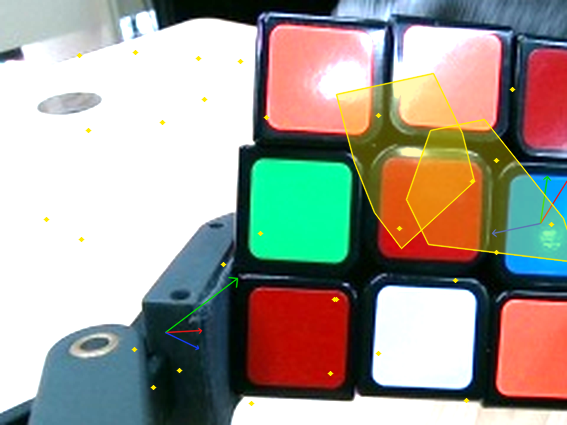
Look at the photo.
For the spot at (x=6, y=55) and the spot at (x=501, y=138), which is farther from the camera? spot at (x=6, y=55)
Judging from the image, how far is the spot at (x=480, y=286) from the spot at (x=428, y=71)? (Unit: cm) 4
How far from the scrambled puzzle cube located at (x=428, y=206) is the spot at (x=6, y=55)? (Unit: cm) 221
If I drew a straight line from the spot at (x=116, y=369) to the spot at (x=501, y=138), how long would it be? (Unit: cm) 7
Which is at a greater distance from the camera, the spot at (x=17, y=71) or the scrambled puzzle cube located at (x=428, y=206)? spot at (x=17, y=71)
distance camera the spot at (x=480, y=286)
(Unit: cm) 8
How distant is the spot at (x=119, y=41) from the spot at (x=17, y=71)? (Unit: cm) 44
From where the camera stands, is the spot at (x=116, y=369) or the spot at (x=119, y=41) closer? spot at (x=116, y=369)
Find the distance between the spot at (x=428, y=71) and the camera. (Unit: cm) 8
